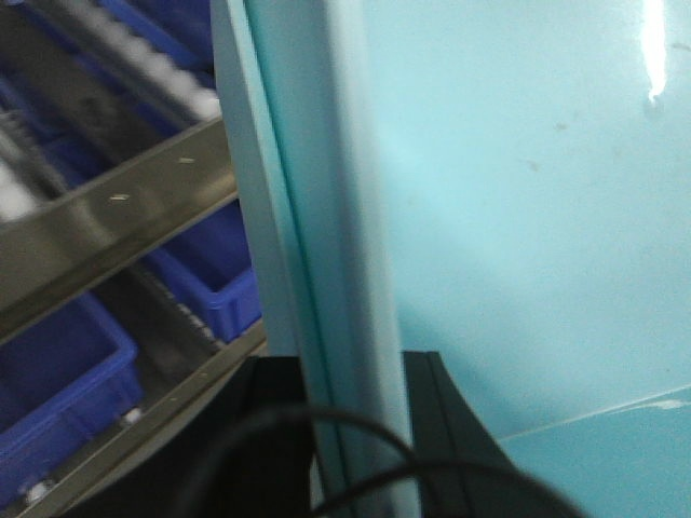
Operator: Tell me if the point at x=598, y=101 is nearer to the camera than 37 centimeters. (Y/N)
Robot: Y
Operator: Tell me the distance between the pale blue-green panel at x=518, y=215 and the point at x=569, y=276.
Robot: About 3.3 centimeters
Operator: which one is more distant the point at x=569, y=276 or the ridge at x=325, y=270
Robot: The point at x=569, y=276
Operator: Which has the lower depth value, the point at x=270, y=37 or the pale blue-green panel at x=518, y=215?
Robot: The point at x=270, y=37
Operator: How far does the point at x=346, y=109 lie from the point of view of this shot?
Robot: About 7.3 centimeters
Operator: Depth estimate for the point at x=18, y=477, please.
Robot: About 72.0 centimeters
Operator: Not the pixel distance, the real one: how far is the point at x=598, y=101 from the ridge at x=325, y=270?
Robot: About 14.3 centimeters
